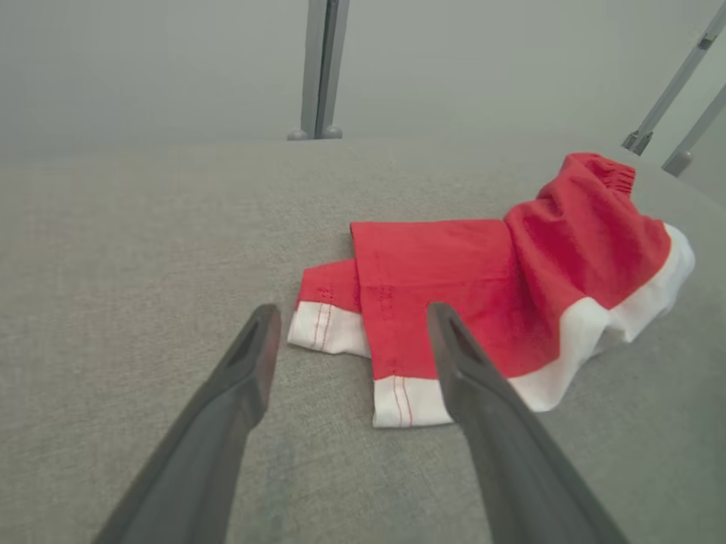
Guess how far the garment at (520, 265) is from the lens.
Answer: Somewhere near 22.8 centimeters.
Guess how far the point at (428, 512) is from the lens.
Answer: Somewhere near 15.6 centimeters.
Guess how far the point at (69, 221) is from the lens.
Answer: Somewhere near 24.1 centimeters.
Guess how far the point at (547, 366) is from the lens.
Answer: Somewhere near 18.5 centimeters.
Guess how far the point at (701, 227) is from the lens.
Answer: Somewhere near 39.9 centimeters.
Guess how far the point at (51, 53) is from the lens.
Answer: Somewhere near 46.4 centimeters.
